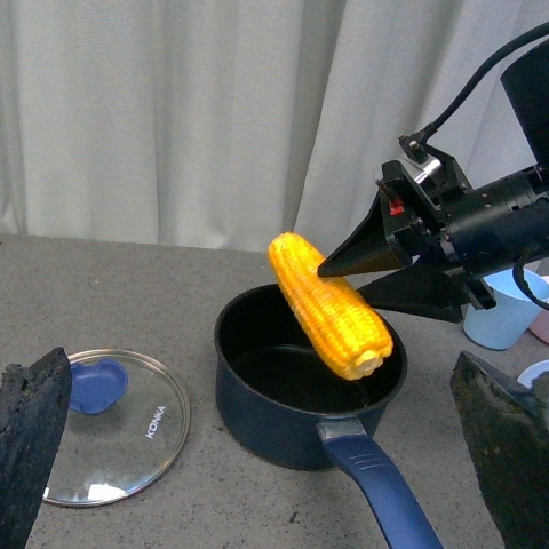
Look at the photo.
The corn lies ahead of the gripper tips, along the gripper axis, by sixteen centimetres.
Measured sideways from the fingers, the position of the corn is eight centimetres right.
